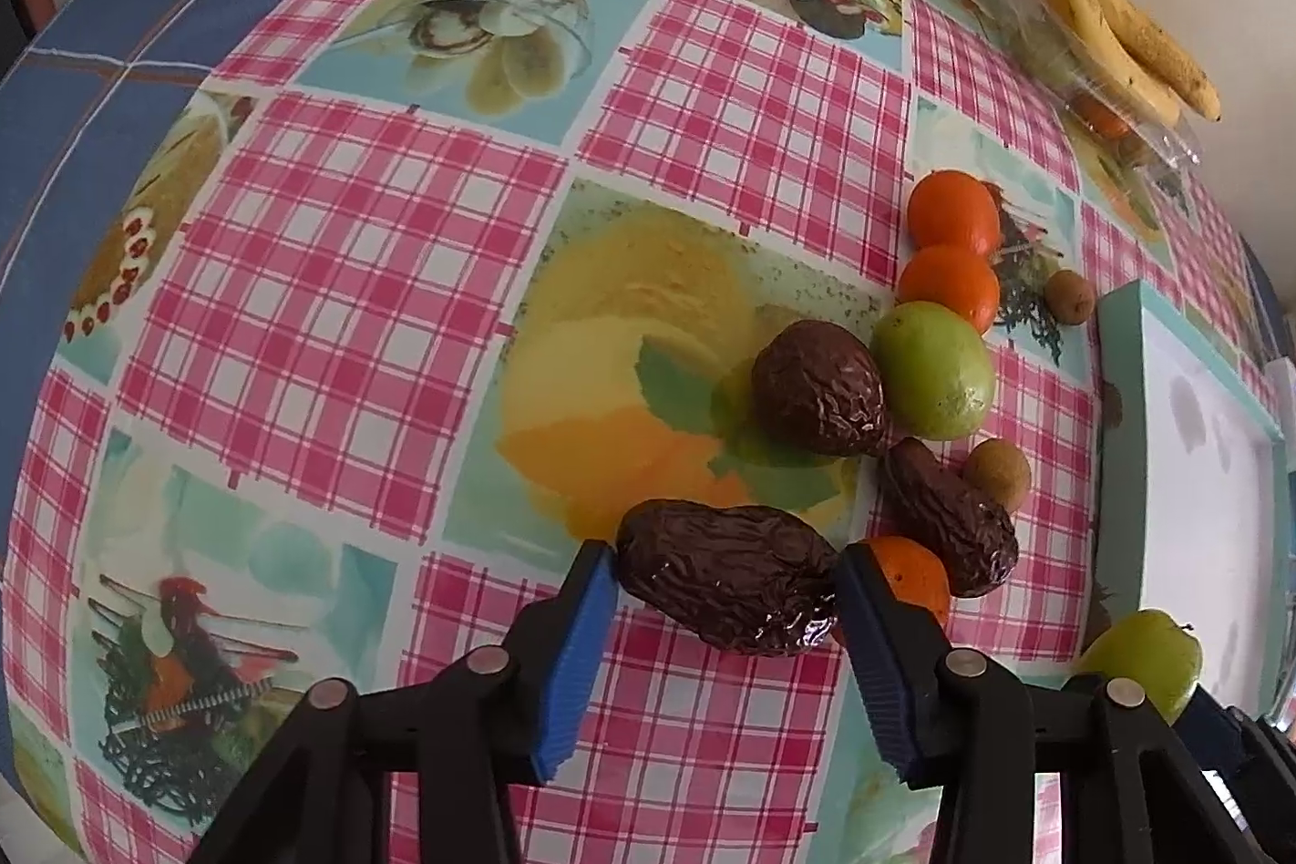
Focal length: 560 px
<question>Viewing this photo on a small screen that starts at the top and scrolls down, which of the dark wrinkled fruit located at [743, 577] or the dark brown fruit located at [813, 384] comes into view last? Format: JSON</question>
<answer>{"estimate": "the dark wrinkled fruit"}</answer>
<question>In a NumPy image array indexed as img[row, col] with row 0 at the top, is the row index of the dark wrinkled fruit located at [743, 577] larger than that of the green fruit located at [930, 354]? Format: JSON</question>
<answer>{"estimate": "yes"}</answer>
